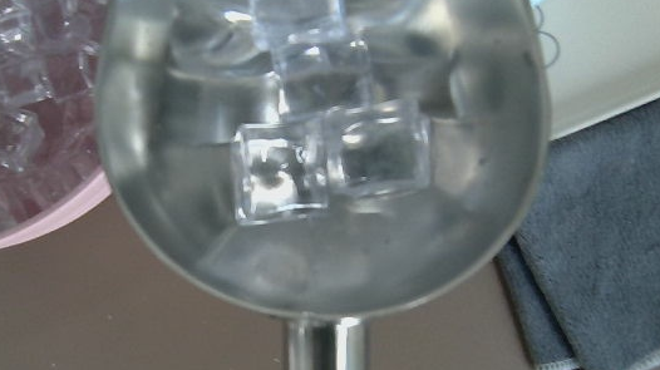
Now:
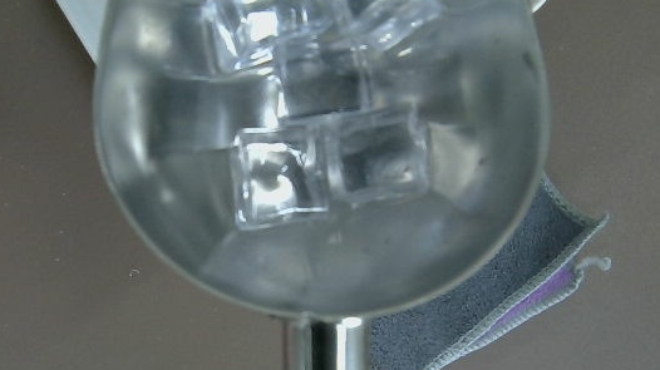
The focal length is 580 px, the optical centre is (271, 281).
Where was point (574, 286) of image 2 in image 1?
out of view
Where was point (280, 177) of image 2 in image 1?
moved
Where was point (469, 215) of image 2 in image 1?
moved
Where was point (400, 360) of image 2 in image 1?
[608, 356]
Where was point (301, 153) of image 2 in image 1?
moved
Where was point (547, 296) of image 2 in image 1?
out of view
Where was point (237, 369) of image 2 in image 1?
[436, 343]
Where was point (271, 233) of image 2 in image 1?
moved
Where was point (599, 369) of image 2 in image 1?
out of view
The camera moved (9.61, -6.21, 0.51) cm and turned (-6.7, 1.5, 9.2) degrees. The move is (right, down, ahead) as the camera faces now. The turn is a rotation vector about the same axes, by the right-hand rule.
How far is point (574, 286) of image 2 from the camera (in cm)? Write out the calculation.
Match in image 1: out of view, so can't triangulate
Depth: about 28.6 cm
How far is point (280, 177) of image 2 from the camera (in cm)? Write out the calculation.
Match in image 1: it moved, so can't triangulate
Depth: about 14.3 cm
